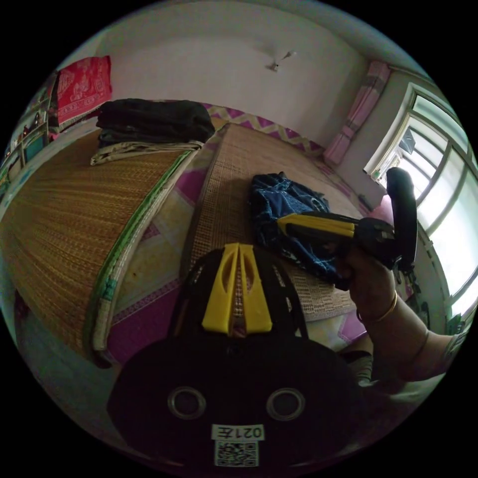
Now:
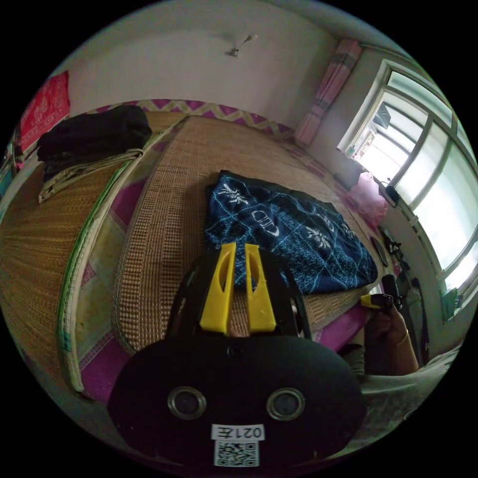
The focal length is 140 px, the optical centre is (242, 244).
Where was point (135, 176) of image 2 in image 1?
[194, 165]
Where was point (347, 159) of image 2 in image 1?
[372, 182]
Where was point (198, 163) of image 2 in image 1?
[248, 166]
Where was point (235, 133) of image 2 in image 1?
[273, 145]
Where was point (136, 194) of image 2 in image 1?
[198, 180]
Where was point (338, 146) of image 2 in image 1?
[365, 168]
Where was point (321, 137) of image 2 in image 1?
[349, 158]
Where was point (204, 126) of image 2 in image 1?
[245, 134]
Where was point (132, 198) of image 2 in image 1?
[195, 182]
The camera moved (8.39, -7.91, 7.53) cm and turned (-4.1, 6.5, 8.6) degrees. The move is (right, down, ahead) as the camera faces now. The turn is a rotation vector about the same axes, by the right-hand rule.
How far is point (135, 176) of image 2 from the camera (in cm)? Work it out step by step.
Match in image 1: (194, 165)
Lens distortion: too large to triangulate
Depth ~ 37.9 cm
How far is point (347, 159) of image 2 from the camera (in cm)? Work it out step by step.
Match in image 1: (372, 182)
Lens distortion: too large to triangulate
Depth ~ 128.8 cm
